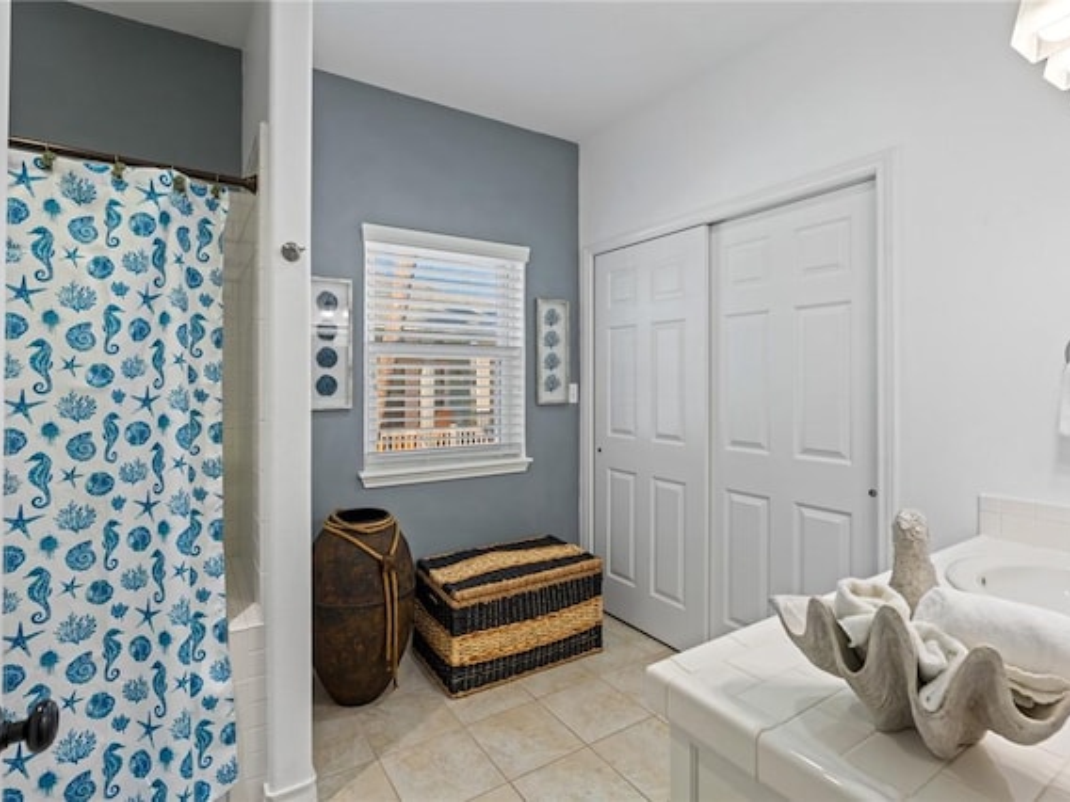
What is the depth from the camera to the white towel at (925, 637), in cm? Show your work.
Edge pixels: (824, 595), (945, 693)
Real span parallel to the image plane: about 17.2 cm
Apparent span = sqrt((945 - 824)^2 + (693 - 595)^2) = 156 px
Focal length: about 540 px
Depth = focal length * real span / apparent span = 540 * 17.2 / 156 = 59.5 cm
